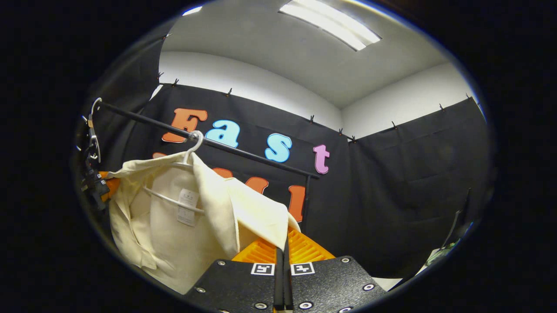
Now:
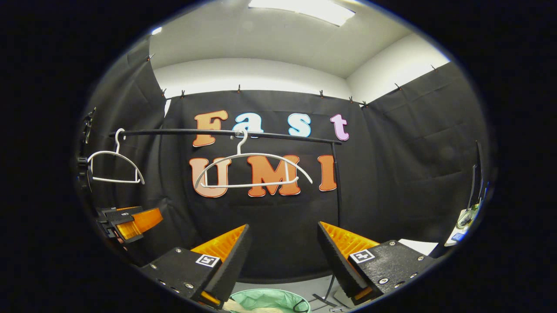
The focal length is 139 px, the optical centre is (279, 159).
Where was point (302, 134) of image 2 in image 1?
[278, 157]
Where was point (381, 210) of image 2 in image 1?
[345, 250]
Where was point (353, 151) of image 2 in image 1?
[328, 187]
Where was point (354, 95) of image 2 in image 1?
[345, 128]
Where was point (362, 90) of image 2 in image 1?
[355, 125]
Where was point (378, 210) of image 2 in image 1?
[341, 250]
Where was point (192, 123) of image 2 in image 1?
[170, 115]
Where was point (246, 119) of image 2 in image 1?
[224, 126]
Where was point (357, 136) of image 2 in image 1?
[337, 172]
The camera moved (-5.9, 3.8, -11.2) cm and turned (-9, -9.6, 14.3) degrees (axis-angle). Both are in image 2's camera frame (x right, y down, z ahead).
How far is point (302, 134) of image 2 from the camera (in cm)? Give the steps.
In image 1: (278, 157)
Lens distortion: small
Corrected for the turn = (278, 157) rotated by (9, 9.6, -14.3) degrees = (298, 132)
Shift in x = 298 - 302 = -4 px, too small to triangulate
Depth by eye: about 115.3 cm
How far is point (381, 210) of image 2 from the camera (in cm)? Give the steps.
In image 1: (345, 250)
Lens distortion: too large to triangulate
Depth by eye: about 101.6 cm
